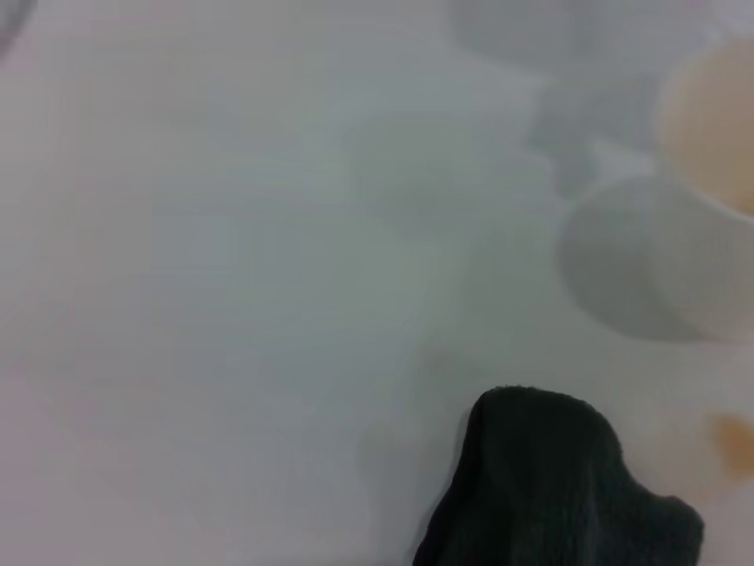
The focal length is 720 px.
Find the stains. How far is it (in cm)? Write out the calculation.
Pixel: (738, 443)
Opposite edges: (732, 415), (732, 478)
Span in the image = 478 - 415 = 63 px
Physical span ≈ 2.0 cm
Distance = focal length * physical span / span in the image = 720 * 2.0 / 63 = 22.9 cm
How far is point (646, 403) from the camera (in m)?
0.241
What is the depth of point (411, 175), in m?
0.303
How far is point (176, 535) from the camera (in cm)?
24.2
